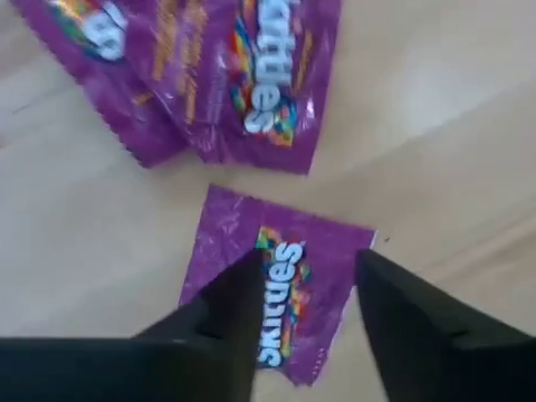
Where does the single purple-magenta packet at (279, 278) lie vertically with respect to the gripper's line of approach, according to the wrist camera? -> Go 2.3 cm down.
How far must I translate sideways so my jaws align with the single purple-magenta packet at (279, 278)? -> Around 1.1 cm to the left.
How far is the single purple-magenta packet at (279, 278) beyond where the jaws currently end, along the gripper axis? -> About 3.1 cm.
